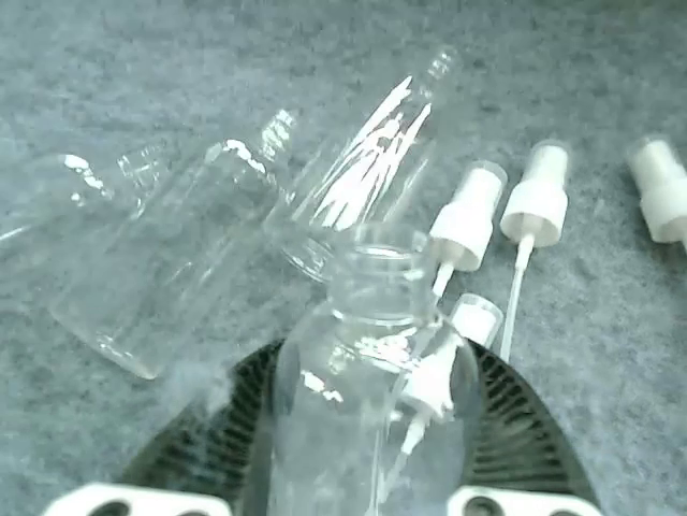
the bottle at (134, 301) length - 122 mm
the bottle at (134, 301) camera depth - 195 mm
